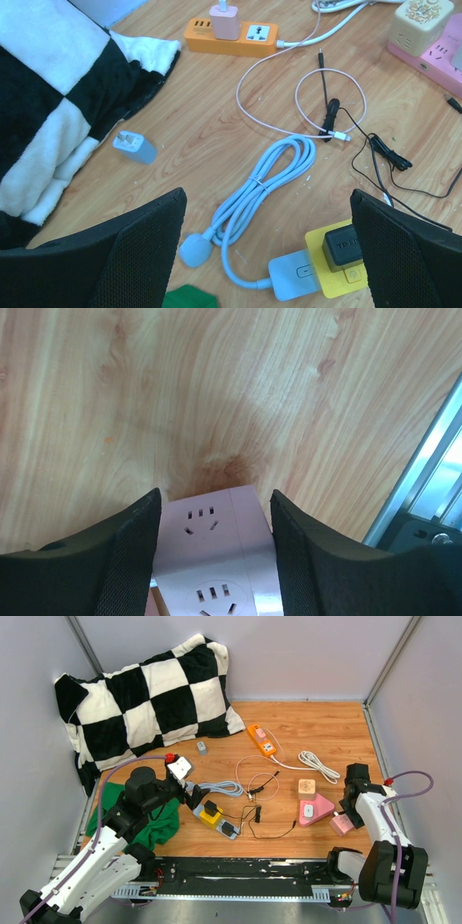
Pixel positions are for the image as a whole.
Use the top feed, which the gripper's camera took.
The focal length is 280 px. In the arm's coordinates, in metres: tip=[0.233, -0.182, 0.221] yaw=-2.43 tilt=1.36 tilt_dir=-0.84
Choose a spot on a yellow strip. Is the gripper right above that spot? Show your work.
Yellow strip: at (327, 282)
Where the gripper would land: (287, 252)
Offset right in the image ≈ 0.039 m
Offset up in the image ≈ -0.038 m
Image right, in the arm's axes = (cos(yaw), sin(yaw)) = (cos(-2.43), sin(-2.43)) = (-0.757, -0.653)
Image up, in the arm's axes = (-sin(yaw), cos(yaw)) = (0.653, -0.757)
Move = offset right × image right + offset up × image up = 0.039 × (-0.757, -0.653) + (-0.038) × (0.653, -0.757) = (-0.054, 0.003) m
Target = tip + move = (0.233, -0.182) + (-0.054, 0.003) = (0.179, -0.179) m
Distance to move = √((-0.054)² + 0.003²) = 0.054 m
Lined up (within 0.02 m)? 0.054 ≥ 0.02, so no
